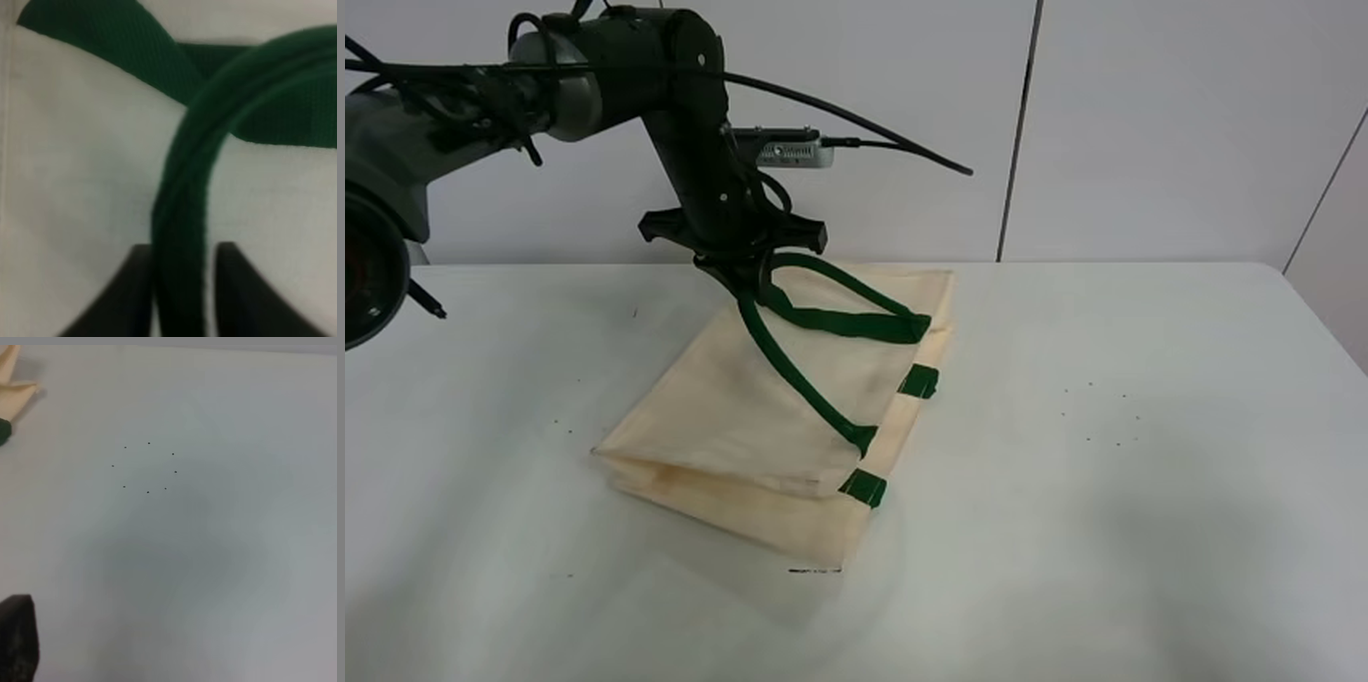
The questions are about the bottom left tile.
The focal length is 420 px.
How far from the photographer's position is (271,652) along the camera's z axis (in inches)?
14.52

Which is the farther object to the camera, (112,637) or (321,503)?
(321,503)

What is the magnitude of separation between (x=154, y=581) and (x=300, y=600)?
0.142m

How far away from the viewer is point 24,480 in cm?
51.6

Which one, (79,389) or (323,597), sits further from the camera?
(79,389)

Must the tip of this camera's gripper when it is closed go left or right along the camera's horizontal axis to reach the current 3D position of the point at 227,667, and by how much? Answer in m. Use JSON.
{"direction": "right", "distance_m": 0.043}

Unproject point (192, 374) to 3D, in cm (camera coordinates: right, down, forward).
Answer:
(3.7, -21.5, 65.5)

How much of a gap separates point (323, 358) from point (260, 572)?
0.422 metres

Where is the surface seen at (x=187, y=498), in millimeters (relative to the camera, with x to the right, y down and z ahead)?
(22, -18, 489)

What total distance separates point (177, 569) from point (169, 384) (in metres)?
0.328

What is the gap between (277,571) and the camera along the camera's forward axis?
1.384 ft

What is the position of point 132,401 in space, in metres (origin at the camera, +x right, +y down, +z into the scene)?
(-0.051, -0.160, 0.613)

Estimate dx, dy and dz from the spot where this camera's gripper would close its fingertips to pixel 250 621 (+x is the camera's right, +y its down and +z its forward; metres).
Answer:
(0.068, 0.068, 0.269)

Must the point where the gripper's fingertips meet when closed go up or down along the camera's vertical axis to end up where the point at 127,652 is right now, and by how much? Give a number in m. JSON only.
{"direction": "down", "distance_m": 0.091}

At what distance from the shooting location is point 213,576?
42.0 centimetres

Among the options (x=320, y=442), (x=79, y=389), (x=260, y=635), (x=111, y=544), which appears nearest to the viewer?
(x=260, y=635)

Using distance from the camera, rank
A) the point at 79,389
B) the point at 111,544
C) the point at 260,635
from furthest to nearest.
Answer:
the point at 79,389, the point at 111,544, the point at 260,635

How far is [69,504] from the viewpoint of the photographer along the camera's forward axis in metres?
0.489

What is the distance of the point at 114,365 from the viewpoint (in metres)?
0.677

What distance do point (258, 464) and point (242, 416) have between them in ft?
0.312

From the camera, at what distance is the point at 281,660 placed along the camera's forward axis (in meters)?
0.364

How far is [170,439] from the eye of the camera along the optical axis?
55.8 cm

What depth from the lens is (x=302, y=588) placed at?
40.8cm

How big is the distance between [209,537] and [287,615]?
0.370 ft

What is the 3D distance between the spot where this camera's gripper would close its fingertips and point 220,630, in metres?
0.277

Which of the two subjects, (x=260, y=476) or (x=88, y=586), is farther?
(x=260, y=476)
